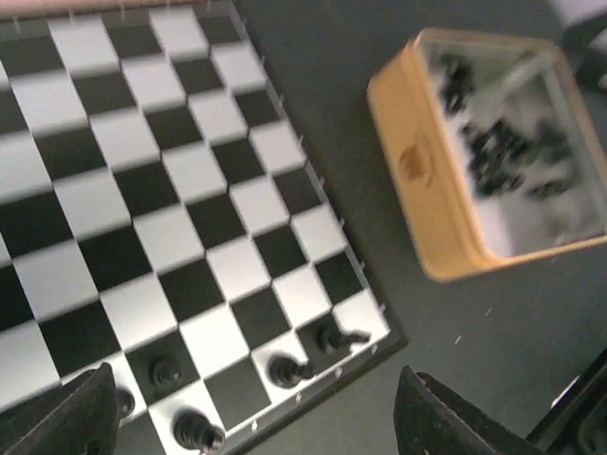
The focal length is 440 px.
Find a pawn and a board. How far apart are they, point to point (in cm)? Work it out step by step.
Pawn: at (287, 373), depth: about 24.2 cm
Board: at (115, 202), depth: about 24.0 cm
Offset across the image: about 13.5 cm
Depth offset = 24.2 - 24.0 = 0.2 cm
Total distance = sqrt(offset across the image^2 + depth offset^2) = sqrt(13.5^2 + 0.2^2) = 13.5 cm
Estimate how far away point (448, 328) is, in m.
0.329
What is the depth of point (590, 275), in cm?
41.6
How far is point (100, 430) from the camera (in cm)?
8.6
